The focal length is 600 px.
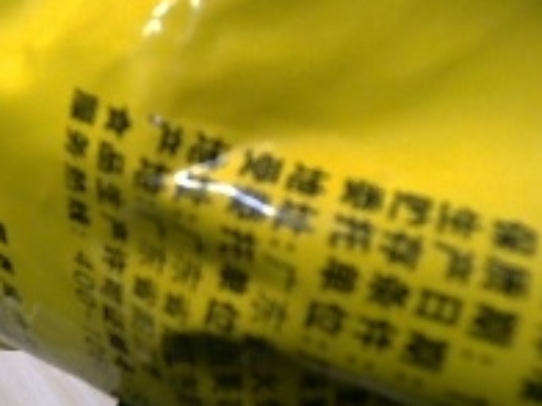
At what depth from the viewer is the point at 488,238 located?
0.167ft

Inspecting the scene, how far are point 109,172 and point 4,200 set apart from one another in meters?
0.01

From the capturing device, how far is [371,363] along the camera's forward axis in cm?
5.2

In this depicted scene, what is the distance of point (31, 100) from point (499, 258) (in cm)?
4.3

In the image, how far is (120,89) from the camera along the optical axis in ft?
0.18

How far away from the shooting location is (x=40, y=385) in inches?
10.45

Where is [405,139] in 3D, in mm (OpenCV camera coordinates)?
(11, -5, 54)

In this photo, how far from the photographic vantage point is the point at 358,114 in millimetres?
54

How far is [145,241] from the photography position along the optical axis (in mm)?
56

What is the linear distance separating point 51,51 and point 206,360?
3.3 cm

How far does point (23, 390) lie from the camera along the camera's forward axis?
26.2 centimetres

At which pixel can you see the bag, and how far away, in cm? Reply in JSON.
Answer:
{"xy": [319, 169], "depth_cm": 5.3}

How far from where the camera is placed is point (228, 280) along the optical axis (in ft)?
0.18

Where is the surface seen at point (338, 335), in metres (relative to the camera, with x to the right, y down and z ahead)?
(0.006, 0.011, 0.052)

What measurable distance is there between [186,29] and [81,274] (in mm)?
26
